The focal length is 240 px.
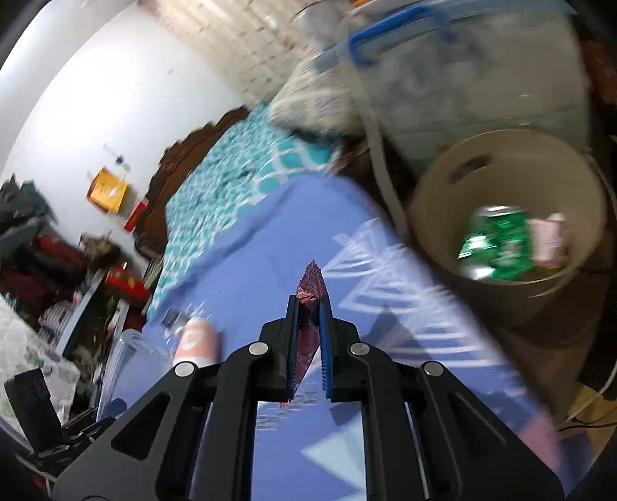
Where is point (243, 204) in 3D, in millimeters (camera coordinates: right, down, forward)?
(-179, -121, 642)

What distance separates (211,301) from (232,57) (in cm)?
206.7

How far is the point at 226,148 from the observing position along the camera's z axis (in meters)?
1.893

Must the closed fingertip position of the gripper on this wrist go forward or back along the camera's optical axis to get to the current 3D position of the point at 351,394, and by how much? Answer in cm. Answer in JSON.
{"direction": "back", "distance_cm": 6.6}

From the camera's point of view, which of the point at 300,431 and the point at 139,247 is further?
the point at 139,247

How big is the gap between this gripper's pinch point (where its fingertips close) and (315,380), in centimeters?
8.8

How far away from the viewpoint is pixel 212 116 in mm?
1995

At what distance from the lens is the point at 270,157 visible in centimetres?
72.3

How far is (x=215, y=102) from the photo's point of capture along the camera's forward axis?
1.956 meters

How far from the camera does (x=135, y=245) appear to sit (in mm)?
1937

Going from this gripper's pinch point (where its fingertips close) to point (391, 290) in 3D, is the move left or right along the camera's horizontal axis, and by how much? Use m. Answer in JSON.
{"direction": "right", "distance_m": 0.067}

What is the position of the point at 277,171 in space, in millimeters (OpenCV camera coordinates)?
(-86, -216, 650)

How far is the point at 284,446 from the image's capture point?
145 millimetres

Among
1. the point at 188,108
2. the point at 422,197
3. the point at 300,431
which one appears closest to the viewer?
the point at 300,431

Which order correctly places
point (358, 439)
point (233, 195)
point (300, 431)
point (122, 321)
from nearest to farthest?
point (358, 439) → point (300, 431) → point (233, 195) → point (122, 321)

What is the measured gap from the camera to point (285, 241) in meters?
0.374

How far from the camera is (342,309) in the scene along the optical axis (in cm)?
20.9

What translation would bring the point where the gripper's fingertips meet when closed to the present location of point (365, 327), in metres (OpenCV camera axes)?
(0.045, 0.028, 0.051)

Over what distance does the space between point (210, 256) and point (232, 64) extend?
6.546 feet

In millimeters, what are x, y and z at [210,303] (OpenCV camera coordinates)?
(-192, 110, 433)

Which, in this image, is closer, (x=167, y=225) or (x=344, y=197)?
(x=344, y=197)

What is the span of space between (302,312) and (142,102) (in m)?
2.660

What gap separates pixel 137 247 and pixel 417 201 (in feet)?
8.233

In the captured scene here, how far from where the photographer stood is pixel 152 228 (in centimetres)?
198.9

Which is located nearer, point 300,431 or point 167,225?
point 300,431

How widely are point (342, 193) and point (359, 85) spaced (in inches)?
8.98

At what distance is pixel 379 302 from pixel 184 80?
2661mm
